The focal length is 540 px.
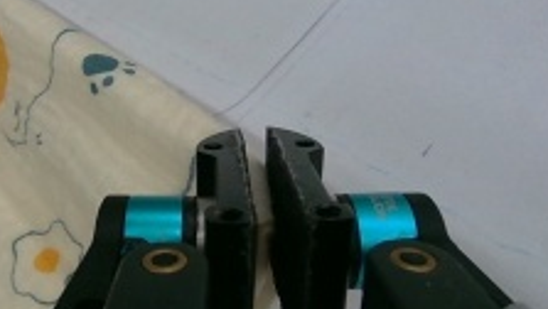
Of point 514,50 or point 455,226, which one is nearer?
point 455,226

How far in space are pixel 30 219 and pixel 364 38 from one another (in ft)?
0.437

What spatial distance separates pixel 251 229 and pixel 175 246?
1.2 centimetres

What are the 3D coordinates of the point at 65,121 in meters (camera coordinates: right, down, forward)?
(-0.072, -0.012, 0.177)

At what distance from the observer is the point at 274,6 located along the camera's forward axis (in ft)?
0.671

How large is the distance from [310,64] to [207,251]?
119mm

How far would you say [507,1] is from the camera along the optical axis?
179mm

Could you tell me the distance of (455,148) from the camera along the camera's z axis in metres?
0.158

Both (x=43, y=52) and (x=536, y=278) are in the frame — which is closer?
(x=536, y=278)

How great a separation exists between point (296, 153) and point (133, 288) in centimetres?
4.4

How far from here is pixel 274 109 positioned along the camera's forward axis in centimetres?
18.0

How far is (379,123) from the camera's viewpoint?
0.551ft

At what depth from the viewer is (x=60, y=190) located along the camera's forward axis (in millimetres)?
176

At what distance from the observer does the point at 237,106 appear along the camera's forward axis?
7.27 inches

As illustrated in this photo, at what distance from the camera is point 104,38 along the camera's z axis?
0.726 feet

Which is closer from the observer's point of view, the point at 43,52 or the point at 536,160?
the point at 536,160

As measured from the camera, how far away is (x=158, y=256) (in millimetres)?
70

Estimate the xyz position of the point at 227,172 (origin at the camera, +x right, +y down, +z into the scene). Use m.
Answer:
(-0.008, 0.003, 0.092)

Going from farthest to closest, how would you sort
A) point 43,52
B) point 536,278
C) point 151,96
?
1. point 43,52
2. point 151,96
3. point 536,278

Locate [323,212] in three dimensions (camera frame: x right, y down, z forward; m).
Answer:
(0.007, 0.009, 0.082)

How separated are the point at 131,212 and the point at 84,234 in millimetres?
95

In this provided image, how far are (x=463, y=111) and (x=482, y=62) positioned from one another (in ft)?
0.060

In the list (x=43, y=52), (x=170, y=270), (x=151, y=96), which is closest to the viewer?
(x=170, y=270)
